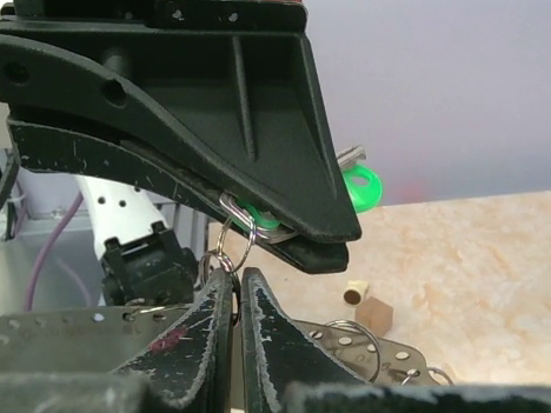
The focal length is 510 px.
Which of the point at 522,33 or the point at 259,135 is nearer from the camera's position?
the point at 259,135

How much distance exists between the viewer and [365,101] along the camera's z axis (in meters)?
0.76

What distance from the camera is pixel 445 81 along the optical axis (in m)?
0.75

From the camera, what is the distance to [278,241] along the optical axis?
0.14 meters

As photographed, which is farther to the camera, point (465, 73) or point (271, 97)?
point (465, 73)

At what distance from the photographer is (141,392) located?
0.03 metres

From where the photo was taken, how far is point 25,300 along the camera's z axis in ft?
1.98

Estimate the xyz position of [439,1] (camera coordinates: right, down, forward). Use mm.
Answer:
(219, -275, 691)

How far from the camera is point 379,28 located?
2.302ft

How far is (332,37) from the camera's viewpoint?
2.299ft

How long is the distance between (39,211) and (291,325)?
792 millimetres

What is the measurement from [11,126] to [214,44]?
0.239 feet

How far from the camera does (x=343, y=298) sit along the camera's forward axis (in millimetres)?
615

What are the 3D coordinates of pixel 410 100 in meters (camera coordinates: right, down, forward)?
(0.198, -0.156, 0.761)

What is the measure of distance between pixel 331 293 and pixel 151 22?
0.50m

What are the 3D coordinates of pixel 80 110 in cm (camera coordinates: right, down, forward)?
(-6.1, -3.0, 15.5)

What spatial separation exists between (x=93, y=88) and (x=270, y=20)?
6.1 cm

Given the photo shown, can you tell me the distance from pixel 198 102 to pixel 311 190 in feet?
0.16

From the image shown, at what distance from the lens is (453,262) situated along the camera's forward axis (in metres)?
0.66

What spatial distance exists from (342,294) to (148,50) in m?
0.50

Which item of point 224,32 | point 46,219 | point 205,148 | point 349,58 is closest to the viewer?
point 205,148

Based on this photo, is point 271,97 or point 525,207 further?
point 525,207

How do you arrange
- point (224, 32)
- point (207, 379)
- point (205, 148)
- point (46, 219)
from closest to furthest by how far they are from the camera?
point (207, 379) < point (205, 148) < point (224, 32) < point (46, 219)
